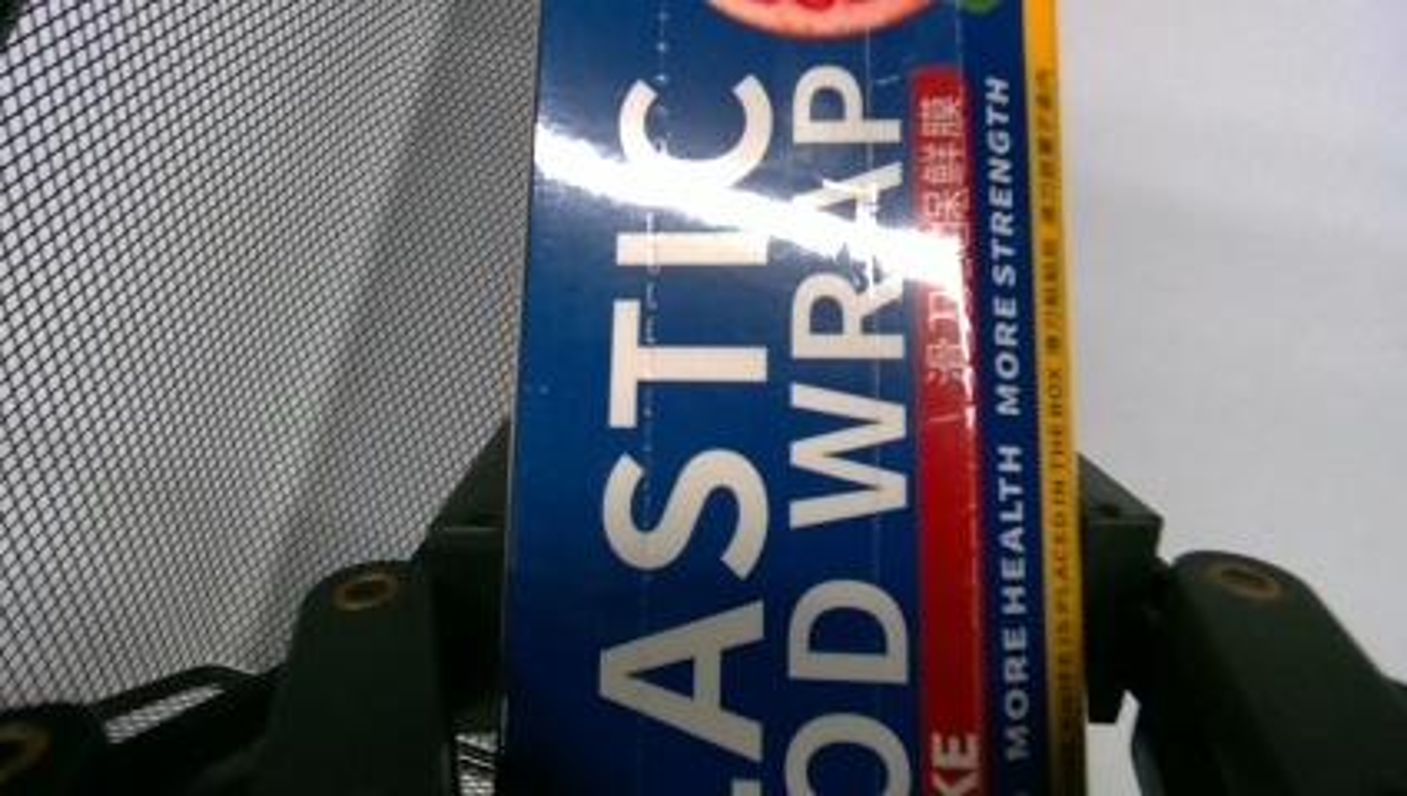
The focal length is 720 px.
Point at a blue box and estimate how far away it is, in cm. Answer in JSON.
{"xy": [748, 412], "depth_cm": 6.7}
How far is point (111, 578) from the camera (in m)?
0.243
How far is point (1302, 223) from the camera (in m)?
0.215
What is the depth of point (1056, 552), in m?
0.065
